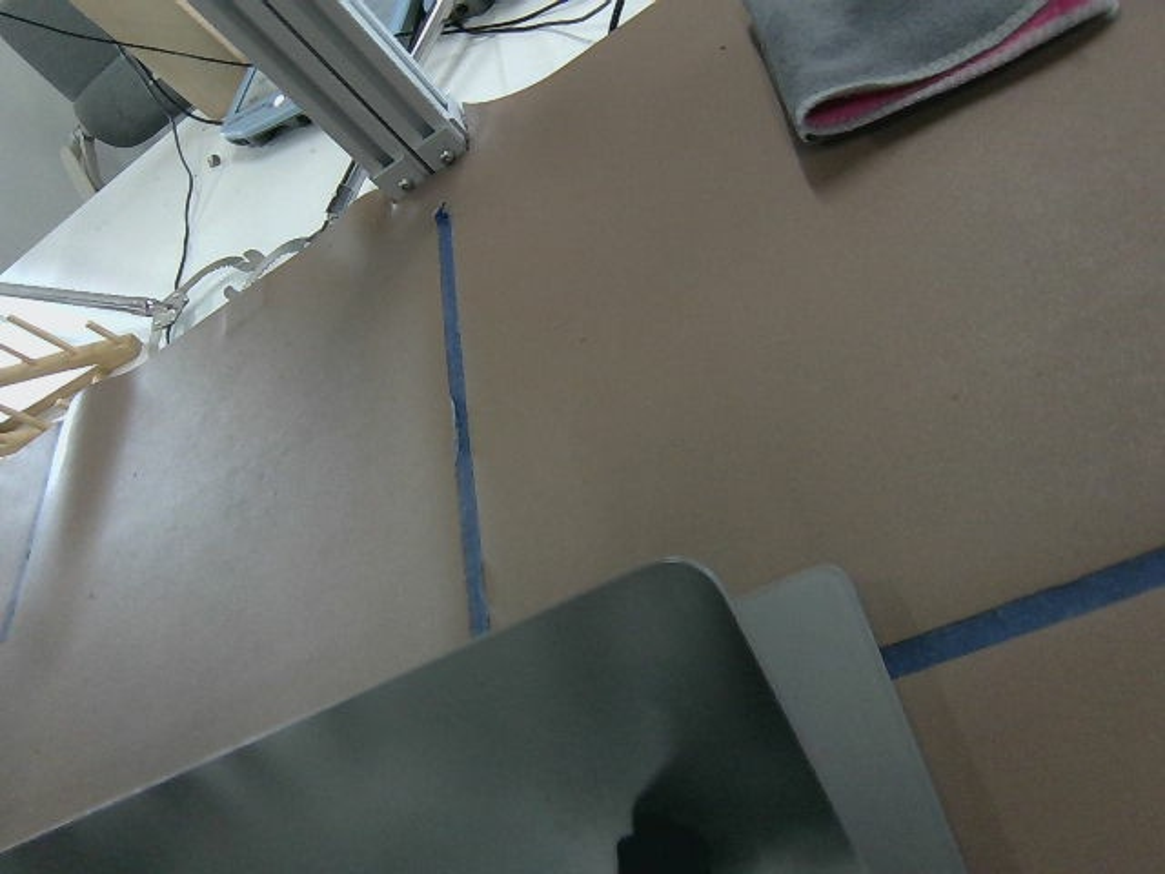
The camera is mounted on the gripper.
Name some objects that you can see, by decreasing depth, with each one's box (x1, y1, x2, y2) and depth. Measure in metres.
- gray folded cloth: [745, 0, 1118, 140], 0.349 m
- blue tape strip: [881, 550, 1165, 679], 0.230 m

